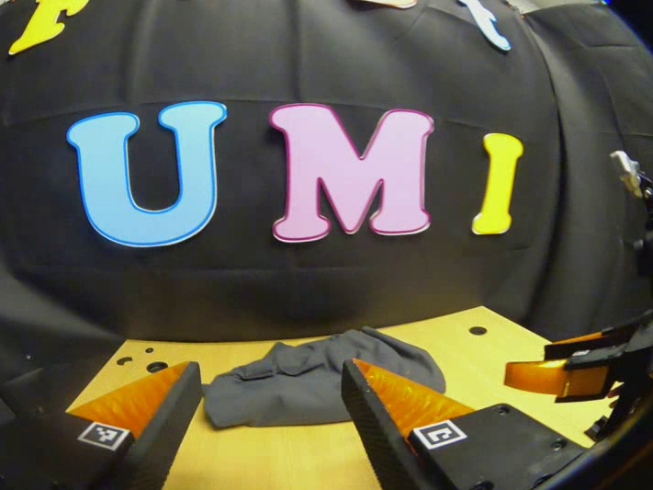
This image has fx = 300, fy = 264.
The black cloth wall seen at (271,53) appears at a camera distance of 44.2 centimetres.
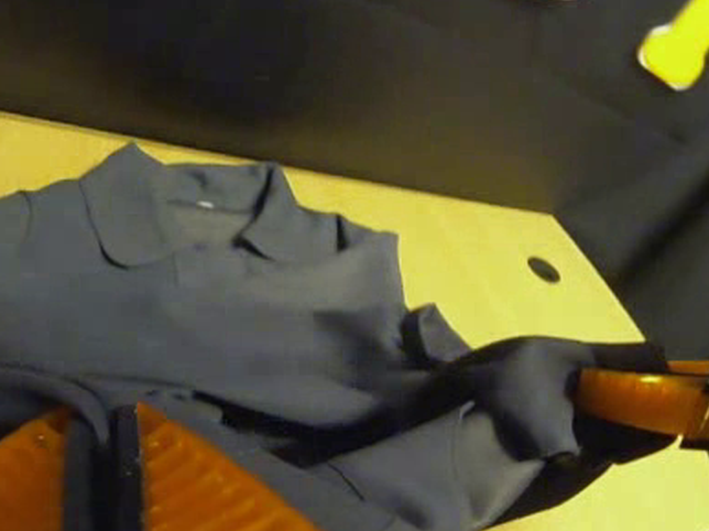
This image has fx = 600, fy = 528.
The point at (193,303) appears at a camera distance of 40.8 centimetres.
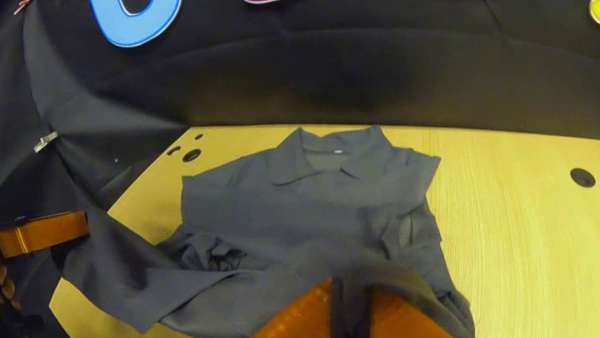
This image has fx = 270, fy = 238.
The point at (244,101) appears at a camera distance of 58.2 centimetres.
